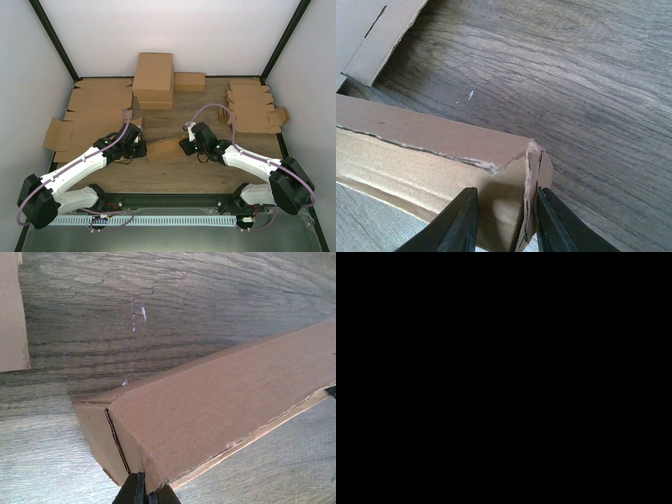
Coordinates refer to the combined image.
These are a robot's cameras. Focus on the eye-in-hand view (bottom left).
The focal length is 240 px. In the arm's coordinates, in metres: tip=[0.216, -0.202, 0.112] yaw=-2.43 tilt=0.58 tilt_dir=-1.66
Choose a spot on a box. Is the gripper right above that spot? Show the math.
Box: at (215, 404)
Going straight down, the gripper lands at: (117, 462)
Offset right in the picture ≈ 0.038 m
Offset up in the picture ≈ 0.032 m
Picture right, in the arm's axes = (cos(yaw), sin(yaw)) = (cos(-2.43), sin(-2.43)) = (-0.757, -0.653)
Picture up, in the arm's axes = (-sin(yaw), cos(yaw)) = (0.653, -0.757)
Move = offset right × picture right + offset up × picture up = 0.038 × (-0.757, -0.653) + 0.032 × (0.653, -0.757) = (-0.008, -0.049) m
Goal = tip + move = (0.216, -0.202) + (-0.008, -0.049) = (0.208, -0.251) m
Length of the move = √((-0.008)² + (-0.049)²) = 0.050 m
Lined up (within 0.02 m)? 0.050 ≥ 0.02, so no
